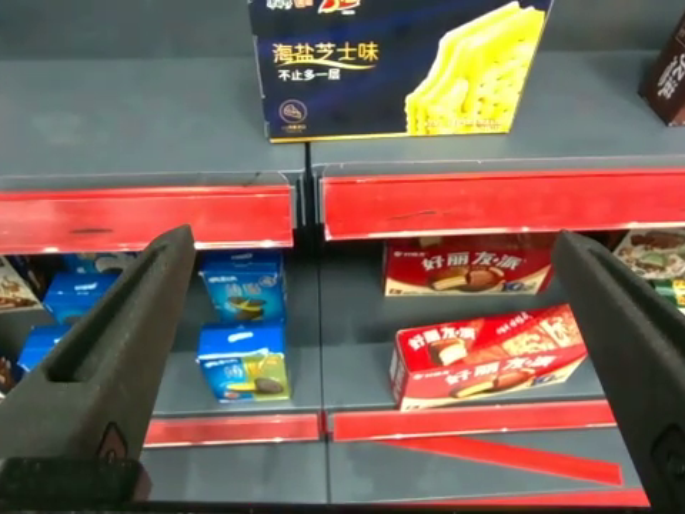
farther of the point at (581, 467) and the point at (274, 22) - The point at (581, 467).
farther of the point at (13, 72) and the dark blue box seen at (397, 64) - The point at (13, 72).
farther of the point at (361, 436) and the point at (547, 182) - The point at (361, 436).
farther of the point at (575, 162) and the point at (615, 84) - The point at (615, 84).
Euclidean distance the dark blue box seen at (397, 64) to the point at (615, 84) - 192 millimeters.
